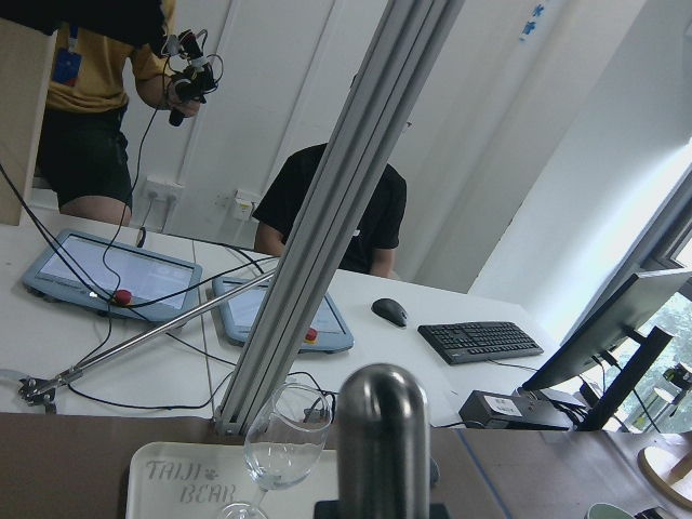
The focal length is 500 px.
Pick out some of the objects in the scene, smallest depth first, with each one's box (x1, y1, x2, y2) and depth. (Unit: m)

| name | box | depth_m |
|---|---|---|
| clear wine glass | [219, 383, 332, 519] | 0.485 |
| black computer mouse | [430, 457, 440, 487] | 0.746 |
| black computer monitor | [522, 268, 692, 430] | 0.995 |
| black box | [458, 390, 573, 430] | 1.044 |
| black computer mouse | [371, 298, 408, 328] | 1.354 |
| black keyboard | [417, 322, 543, 364] | 1.377 |

